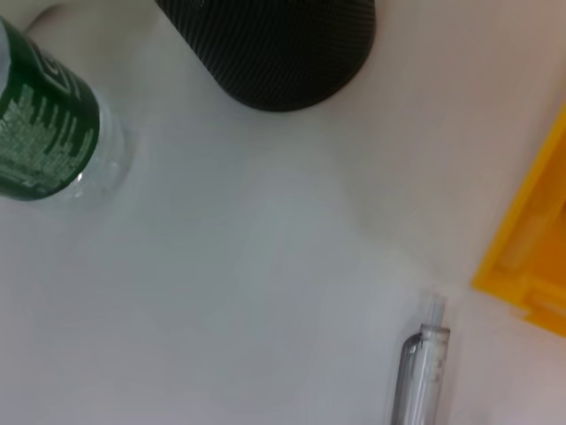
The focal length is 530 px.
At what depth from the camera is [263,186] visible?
23.2 centimetres

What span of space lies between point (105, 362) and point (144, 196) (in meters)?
0.07

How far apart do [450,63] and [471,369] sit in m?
0.12

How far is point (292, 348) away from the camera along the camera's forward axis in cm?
21.5

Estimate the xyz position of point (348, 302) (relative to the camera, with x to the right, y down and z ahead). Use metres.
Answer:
(0.024, 0.035, 0.213)

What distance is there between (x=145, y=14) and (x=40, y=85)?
9.5 centimetres

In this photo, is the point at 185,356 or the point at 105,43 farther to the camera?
the point at 105,43

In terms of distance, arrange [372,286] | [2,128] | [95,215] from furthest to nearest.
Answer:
[95,215] > [372,286] > [2,128]

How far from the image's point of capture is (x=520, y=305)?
14.5 centimetres

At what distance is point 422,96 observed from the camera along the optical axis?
0.734 feet

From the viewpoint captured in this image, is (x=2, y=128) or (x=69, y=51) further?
(x=69, y=51)

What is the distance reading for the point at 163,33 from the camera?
0.848 ft

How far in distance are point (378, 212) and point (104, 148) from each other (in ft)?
0.39

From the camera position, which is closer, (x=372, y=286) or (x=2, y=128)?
(x=2, y=128)

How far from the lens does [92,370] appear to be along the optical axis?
231 mm

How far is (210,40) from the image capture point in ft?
0.61

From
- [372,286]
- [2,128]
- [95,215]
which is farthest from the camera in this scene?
[95,215]

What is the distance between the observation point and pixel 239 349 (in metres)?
0.22

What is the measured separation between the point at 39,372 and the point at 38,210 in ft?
0.24

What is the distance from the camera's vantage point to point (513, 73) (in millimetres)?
217

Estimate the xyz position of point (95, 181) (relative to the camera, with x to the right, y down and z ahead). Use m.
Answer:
(-0.087, -0.015, 0.242)

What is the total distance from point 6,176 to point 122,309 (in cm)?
7.4

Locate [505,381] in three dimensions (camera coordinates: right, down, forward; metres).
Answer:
(0.078, 0.060, 0.195)
